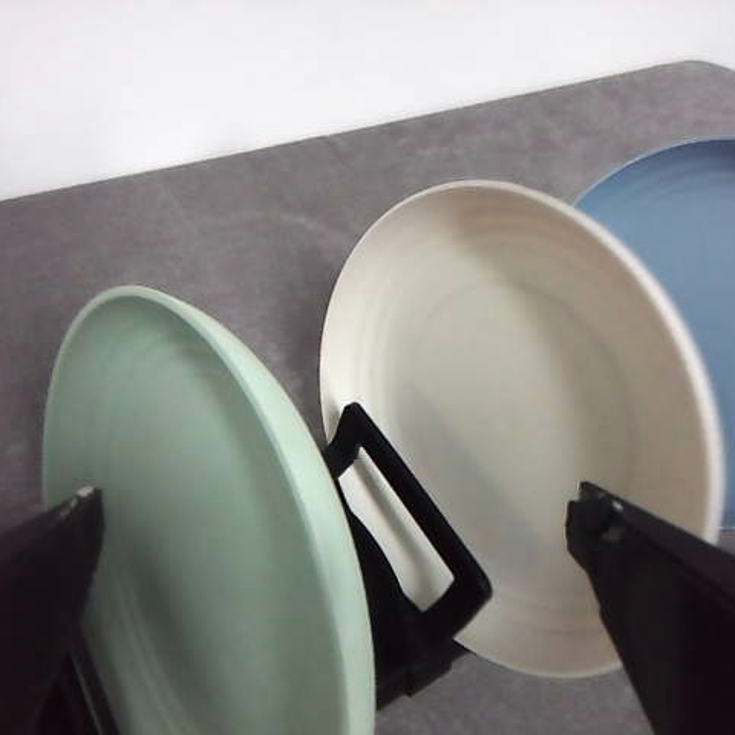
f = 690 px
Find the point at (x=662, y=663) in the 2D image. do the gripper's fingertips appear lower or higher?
higher
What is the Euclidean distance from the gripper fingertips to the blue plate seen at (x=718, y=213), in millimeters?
about 337 mm
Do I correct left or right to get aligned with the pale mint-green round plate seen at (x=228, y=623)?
left
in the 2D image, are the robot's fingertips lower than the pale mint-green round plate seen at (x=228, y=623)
no
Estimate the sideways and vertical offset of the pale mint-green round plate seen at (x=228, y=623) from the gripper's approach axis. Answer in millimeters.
left 37 mm, then down 89 mm
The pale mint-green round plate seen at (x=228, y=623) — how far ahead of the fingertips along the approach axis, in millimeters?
about 73 mm
